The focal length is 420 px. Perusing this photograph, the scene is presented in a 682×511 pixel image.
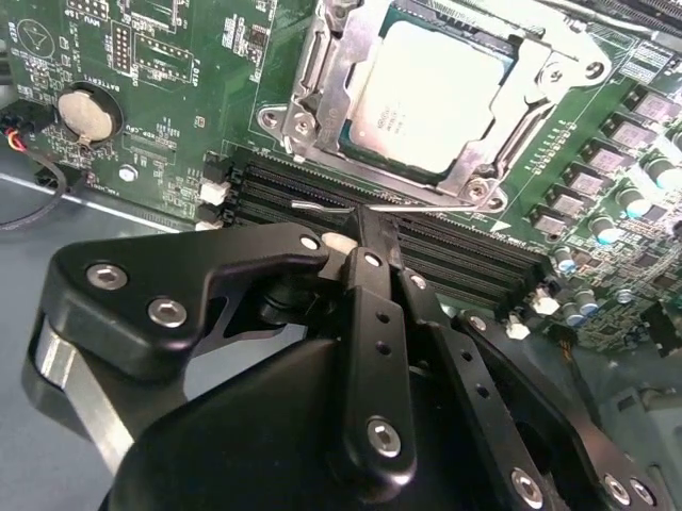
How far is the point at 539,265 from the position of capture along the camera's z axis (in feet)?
0.604

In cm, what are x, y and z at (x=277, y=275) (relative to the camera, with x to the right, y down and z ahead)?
(-1.5, 0.5, 10.3)

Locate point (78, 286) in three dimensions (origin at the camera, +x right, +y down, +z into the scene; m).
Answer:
(-0.041, 0.005, 0.066)

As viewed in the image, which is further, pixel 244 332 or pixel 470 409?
pixel 244 332

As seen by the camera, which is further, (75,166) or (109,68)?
(75,166)

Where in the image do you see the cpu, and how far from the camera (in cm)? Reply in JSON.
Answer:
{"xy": [426, 96], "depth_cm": 13.9}

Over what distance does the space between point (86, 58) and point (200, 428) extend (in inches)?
5.89

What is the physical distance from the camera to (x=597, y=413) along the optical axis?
0.637 feet

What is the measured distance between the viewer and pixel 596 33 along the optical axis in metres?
0.127

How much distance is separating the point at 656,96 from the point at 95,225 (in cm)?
21.5

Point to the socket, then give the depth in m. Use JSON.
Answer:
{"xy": [321, 65], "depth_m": 0.138}

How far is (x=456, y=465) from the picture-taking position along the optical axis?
0.073m

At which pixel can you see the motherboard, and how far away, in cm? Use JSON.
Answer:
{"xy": [160, 65], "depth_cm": 14.9}

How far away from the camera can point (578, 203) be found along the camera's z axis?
16.0 cm

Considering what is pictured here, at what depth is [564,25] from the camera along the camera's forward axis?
126mm

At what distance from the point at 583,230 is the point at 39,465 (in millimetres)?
209

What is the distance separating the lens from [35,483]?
0.378 ft

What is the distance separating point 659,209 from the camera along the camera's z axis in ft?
0.542

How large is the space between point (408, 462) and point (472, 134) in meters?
0.118

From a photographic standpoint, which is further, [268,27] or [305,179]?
[305,179]
